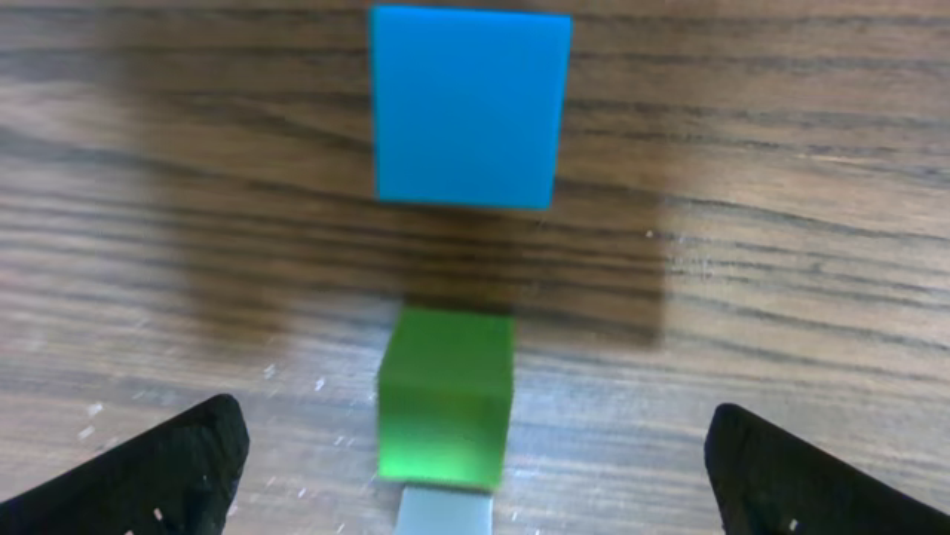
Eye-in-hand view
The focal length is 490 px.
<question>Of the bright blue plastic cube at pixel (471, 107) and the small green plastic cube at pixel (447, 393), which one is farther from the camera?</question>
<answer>the small green plastic cube</answer>
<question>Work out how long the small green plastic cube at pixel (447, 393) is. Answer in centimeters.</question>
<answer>roughly 3.8 cm</answer>
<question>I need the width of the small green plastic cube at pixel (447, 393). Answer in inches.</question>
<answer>roughly 1.0 in</answer>
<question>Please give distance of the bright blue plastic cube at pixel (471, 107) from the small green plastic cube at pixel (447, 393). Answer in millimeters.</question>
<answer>roughly 51 mm</answer>
